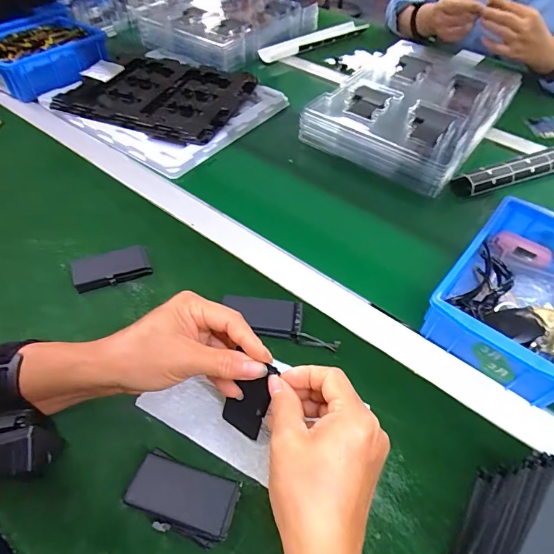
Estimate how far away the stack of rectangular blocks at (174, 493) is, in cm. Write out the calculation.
Opposite edges: (134, 474), (231, 522)
Physical size ≈ 8.0 cm
Size in the image = √((231 − 134)² + (522 − 474)²) = 108 px
Focal length ≈ 380 px
Distance from the camera = focal length × physical size ÷ size in the image = 380 × 8.0 ÷ 108 = 28.1 cm
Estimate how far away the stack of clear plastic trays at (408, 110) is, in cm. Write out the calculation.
Opposite edges: (298, 137), (520, 75)
Physical size ≈ 38.9 cm
Size in the image = √((520 − 298)² + (137 − 75)²) = 230 px
Distance from the camera = focal length × physical size ÷ size in the image = 380 × 38.9 ÷ 230 = 64.3 cm
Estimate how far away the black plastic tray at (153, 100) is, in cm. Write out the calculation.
Opposite edges: (56, 95), (226, 124)
Physical size ≈ 29.4 cm
Size in the image = √((226 − 56)² + (124 − 95)²) = 172 px
Distance from the camera = focal length × physical size ÷ size in the image = 380 × 29.4 ÷ 172 = 65.0 cm
